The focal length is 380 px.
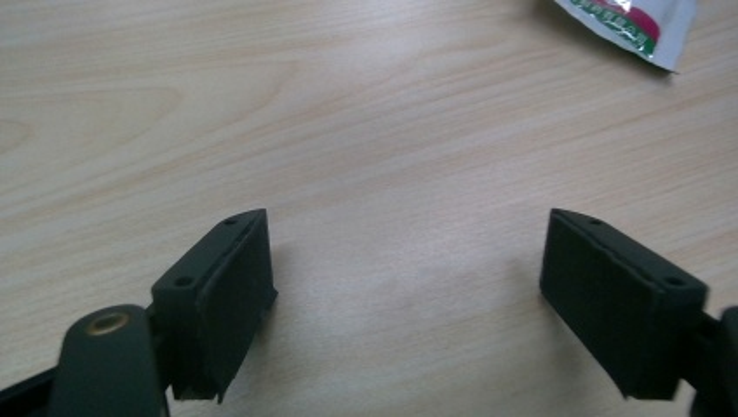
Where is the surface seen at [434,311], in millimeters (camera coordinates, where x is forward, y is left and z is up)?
(106, -18, -29)

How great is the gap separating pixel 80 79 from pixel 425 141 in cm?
12.9

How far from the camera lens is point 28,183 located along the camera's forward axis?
0.12m

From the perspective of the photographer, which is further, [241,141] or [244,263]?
[241,141]

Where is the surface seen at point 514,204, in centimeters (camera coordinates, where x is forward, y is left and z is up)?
(12.1, -4.7, 0.2)

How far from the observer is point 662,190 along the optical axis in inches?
4.90

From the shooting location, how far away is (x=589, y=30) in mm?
155

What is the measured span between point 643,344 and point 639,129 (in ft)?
0.33

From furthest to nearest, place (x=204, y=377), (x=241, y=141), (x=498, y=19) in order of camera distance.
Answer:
1. (x=498, y=19)
2. (x=241, y=141)
3. (x=204, y=377)

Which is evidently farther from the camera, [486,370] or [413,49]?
[413,49]

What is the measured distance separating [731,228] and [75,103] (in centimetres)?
22.3

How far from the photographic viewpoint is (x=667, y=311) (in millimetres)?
61

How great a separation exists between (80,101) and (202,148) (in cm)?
5.1

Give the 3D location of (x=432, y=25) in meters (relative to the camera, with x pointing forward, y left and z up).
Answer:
(0.155, -0.026, 0.076)

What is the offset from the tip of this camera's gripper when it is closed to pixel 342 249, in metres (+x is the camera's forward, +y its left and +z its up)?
(0.000, 0.018, -0.005)

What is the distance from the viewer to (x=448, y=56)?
0.483 feet

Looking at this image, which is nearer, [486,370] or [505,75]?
[486,370]

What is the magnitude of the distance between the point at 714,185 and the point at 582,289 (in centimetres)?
8.7

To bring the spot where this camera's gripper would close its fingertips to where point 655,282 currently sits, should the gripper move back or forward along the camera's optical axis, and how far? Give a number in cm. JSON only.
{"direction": "back", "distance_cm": 5.1}

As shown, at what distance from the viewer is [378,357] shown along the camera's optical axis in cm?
10.1

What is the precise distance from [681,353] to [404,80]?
114 millimetres

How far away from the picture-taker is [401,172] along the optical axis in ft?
0.41

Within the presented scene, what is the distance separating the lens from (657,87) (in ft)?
0.47

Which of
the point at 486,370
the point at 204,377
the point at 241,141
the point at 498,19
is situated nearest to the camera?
the point at 204,377

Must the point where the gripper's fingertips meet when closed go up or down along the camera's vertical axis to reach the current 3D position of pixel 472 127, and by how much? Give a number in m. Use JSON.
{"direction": "up", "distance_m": 0.036}

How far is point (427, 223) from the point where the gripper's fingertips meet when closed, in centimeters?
1.0

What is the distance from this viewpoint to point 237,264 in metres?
0.07
